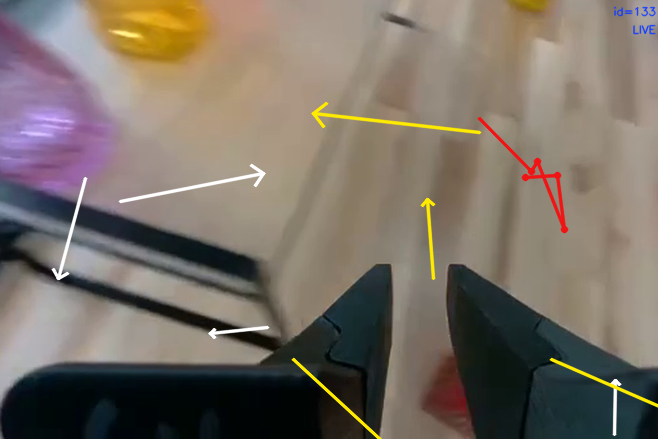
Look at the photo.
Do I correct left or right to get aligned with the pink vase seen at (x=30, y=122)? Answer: left
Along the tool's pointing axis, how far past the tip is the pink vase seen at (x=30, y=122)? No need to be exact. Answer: 9 cm
